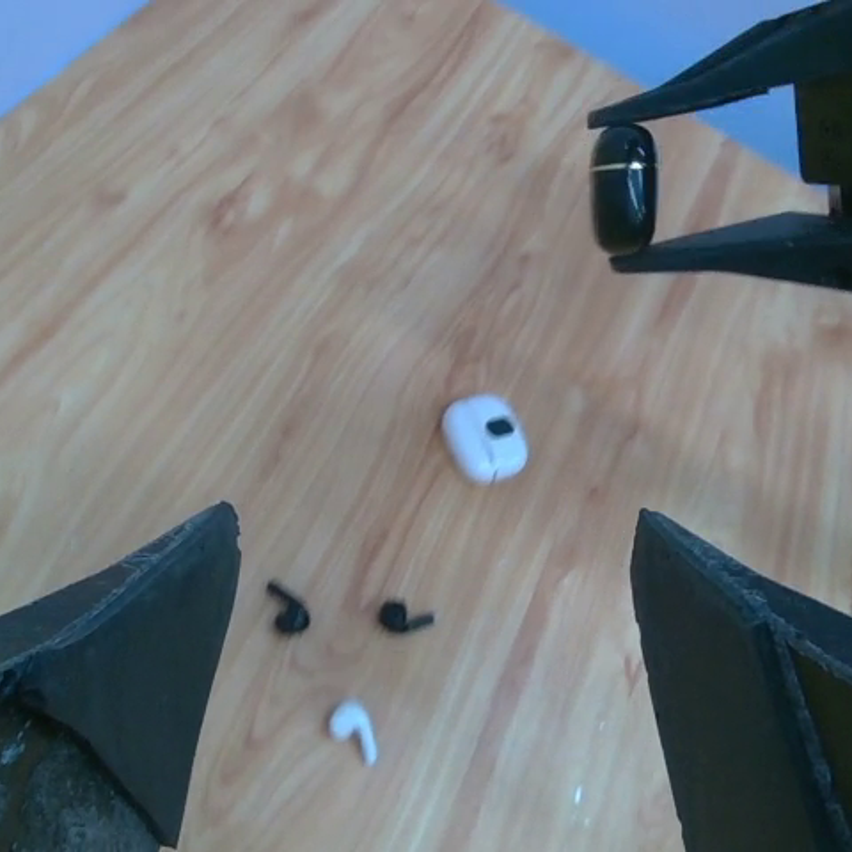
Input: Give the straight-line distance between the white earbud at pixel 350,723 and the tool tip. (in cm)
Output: 25.8 cm
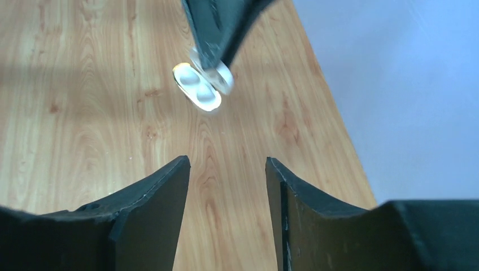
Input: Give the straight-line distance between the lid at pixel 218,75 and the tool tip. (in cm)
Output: 9.0 cm
